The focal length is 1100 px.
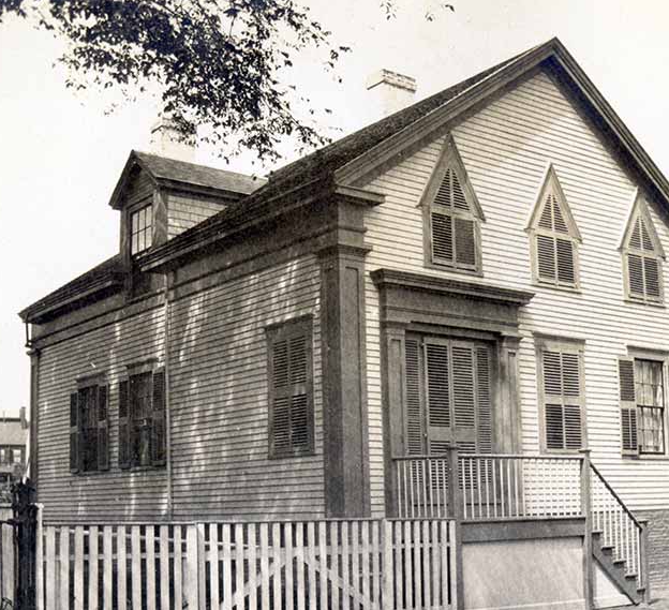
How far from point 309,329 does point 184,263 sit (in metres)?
3.69

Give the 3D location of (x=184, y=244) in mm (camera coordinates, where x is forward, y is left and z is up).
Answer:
(16708, 2261, 907)

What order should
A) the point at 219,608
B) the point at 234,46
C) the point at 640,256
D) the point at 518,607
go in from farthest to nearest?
1. the point at 640,256
2. the point at 234,46
3. the point at 518,607
4. the point at 219,608

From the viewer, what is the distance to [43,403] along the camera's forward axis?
21908 mm

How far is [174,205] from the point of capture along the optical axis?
60.1 feet

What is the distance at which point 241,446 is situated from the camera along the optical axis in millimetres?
15309

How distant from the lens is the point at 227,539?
34.1ft

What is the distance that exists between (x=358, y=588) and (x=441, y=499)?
11.2 ft

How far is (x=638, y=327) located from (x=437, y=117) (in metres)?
5.27

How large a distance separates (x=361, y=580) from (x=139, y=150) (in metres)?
9.93

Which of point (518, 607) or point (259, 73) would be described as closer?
point (518, 607)

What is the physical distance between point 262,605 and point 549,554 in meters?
4.40

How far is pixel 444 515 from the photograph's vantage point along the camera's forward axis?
13603 millimetres

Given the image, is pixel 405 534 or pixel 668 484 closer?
pixel 405 534

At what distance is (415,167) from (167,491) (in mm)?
6339

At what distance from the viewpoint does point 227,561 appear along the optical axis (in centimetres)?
1025

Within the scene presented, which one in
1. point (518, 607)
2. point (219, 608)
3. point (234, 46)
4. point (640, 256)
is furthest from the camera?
point (640, 256)

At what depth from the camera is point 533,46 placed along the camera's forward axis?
16.3m

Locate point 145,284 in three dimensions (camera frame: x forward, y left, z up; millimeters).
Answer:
(18397, 3150, 339)

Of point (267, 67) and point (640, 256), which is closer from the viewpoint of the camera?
point (267, 67)

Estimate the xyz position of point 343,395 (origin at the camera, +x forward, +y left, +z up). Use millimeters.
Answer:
(13197, -109, -1079)

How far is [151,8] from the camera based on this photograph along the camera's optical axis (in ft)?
46.7

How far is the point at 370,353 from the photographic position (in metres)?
13.7
